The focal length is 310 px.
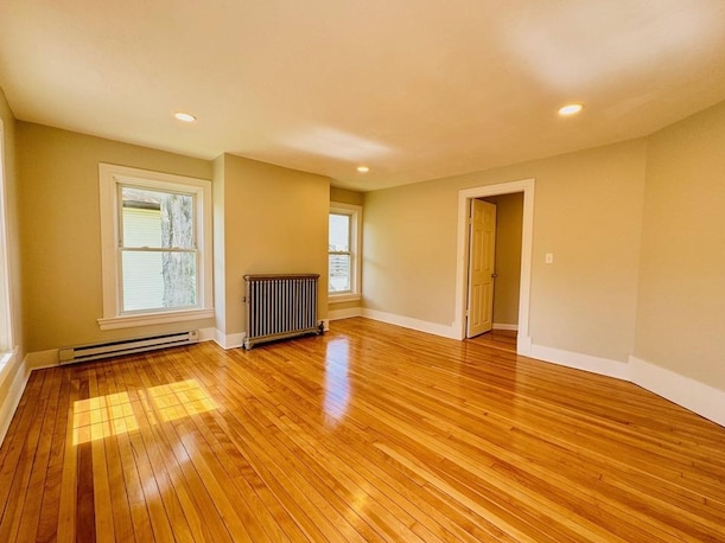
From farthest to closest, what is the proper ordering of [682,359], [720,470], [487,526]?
[682,359] > [720,470] > [487,526]

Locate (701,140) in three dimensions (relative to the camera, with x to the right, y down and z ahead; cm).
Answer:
(268, -103, 241)

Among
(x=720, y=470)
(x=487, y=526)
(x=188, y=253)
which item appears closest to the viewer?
(x=487, y=526)

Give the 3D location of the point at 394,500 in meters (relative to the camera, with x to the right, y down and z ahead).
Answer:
(0.16, 1.14, 1.55)

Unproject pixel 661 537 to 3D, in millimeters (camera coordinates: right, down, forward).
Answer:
(1314, 1170, 1338)

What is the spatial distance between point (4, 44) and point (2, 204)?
3.63 feet

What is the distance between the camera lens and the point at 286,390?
279 centimetres

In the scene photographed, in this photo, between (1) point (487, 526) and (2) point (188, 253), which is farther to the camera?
(2) point (188, 253)

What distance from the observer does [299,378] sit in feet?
10.00

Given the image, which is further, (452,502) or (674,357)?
(674,357)

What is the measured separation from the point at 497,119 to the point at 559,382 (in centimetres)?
254

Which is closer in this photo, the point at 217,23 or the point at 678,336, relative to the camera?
the point at 217,23

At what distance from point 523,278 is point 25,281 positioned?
527 cm

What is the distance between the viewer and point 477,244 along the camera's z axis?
4.66m

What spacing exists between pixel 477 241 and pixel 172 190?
416 cm

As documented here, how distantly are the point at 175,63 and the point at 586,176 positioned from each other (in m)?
3.81

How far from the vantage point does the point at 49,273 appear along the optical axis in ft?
10.5

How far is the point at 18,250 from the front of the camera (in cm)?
287

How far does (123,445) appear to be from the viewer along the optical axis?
2.00 metres

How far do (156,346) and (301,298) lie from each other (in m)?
1.82

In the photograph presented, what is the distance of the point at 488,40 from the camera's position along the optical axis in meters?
1.67

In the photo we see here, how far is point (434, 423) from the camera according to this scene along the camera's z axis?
2.26m

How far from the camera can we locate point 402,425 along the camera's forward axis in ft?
7.36
